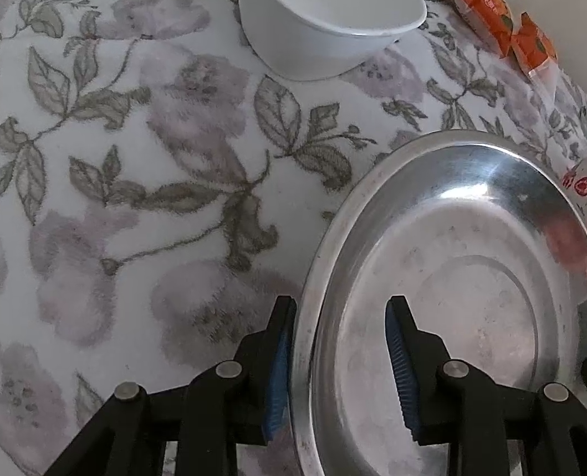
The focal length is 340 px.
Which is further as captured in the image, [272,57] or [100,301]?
[272,57]

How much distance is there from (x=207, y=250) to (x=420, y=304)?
0.107 metres

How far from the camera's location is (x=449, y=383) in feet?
0.238

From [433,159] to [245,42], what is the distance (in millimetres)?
137

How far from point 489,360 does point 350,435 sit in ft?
0.319

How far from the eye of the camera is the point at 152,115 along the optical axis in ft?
0.533

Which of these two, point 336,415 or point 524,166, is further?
point 524,166

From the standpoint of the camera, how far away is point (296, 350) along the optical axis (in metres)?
0.103

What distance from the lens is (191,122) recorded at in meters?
0.168

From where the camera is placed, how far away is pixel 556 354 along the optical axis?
17.3 cm

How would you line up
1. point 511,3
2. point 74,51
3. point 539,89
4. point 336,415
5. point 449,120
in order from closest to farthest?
point 336,415, point 74,51, point 449,120, point 539,89, point 511,3

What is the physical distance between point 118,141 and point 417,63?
0.218 meters

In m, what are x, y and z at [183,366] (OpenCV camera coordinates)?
(-0.052, 0.059, 0.144)

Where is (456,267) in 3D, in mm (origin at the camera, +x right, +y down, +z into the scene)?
(88, 17, 170)

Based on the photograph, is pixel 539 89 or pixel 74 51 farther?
pixel 539 89

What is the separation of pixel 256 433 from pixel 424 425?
0.039 metres

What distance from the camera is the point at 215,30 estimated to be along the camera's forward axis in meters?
0.183

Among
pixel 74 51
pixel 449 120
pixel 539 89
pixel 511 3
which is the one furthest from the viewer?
pixel 511 3

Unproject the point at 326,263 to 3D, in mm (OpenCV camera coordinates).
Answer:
(11, 9, 114)

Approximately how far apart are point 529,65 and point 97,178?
0.391m

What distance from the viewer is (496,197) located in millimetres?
176

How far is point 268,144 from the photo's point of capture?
17.8 centimetres

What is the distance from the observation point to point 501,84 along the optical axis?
0.260 metres
